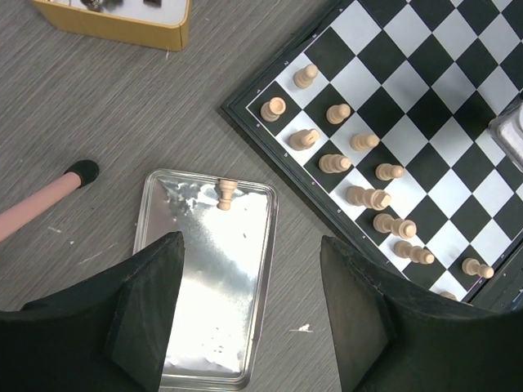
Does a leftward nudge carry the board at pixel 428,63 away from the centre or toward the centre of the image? toward the centre
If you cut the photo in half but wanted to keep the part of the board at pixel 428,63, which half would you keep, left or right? right
